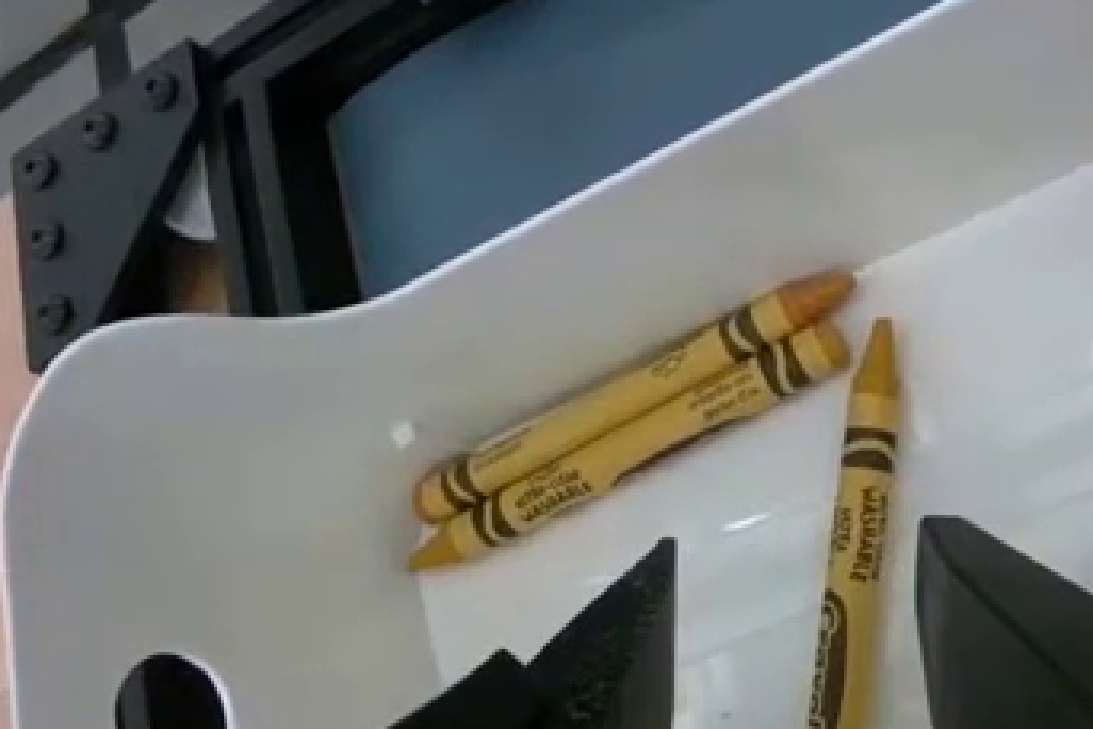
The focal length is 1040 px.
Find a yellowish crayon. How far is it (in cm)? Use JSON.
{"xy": [806, 359], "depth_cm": 17.2}
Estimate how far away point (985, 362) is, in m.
0.168
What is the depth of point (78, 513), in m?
0.142
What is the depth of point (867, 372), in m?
0.169
